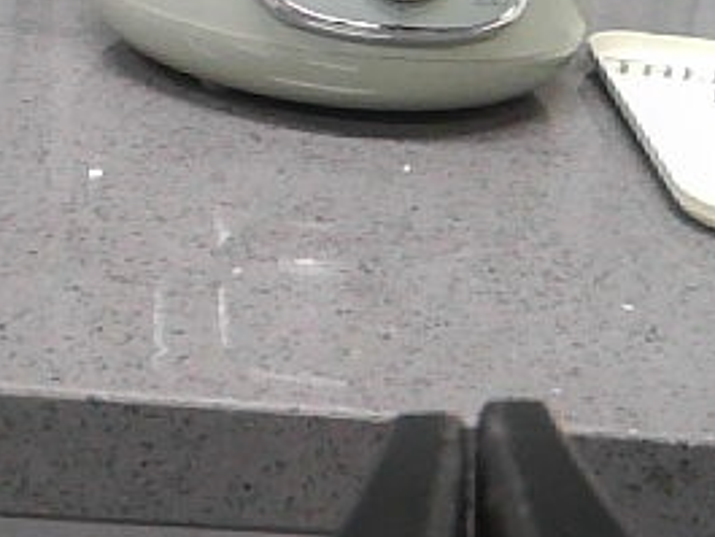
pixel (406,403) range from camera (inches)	15.1
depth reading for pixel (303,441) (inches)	14.9
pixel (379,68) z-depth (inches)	21.8
